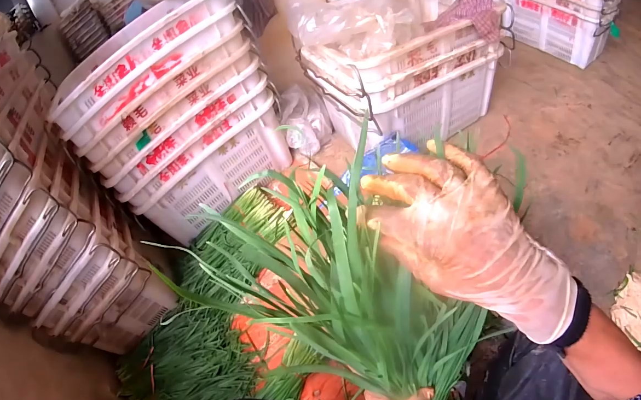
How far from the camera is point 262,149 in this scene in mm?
1210

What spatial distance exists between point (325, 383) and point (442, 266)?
0.785 meters

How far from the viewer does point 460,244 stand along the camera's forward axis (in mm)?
218

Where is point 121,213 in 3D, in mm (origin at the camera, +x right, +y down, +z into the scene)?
(-669, 32, 977)

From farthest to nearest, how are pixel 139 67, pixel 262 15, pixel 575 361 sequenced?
pixel 262 15 > pixel 139 67 > pixel 575 361

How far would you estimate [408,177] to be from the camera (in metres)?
0.250

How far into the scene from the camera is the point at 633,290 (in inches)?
27.26

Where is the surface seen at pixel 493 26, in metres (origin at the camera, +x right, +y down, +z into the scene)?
(0.510, -0.566, 0.859)

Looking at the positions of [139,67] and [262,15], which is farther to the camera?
[262,15]

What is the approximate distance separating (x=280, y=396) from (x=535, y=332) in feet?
2.512

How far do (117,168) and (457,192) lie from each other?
99.7cm

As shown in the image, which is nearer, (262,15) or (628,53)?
(262,15)

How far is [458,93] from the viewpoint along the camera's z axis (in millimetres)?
1080

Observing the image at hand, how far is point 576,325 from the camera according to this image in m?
0.200

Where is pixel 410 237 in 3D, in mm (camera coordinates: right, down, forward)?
(65, 27, 238)

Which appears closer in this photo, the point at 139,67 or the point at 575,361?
the point at 575,361

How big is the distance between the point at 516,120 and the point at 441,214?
127.8 cm

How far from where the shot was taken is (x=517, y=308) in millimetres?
216

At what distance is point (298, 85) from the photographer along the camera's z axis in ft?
4.315

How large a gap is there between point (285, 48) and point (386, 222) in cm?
120.1

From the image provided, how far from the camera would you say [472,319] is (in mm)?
323

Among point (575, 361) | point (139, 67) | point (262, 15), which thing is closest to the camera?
point (575, 361)

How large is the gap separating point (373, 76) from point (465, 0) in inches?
20.37
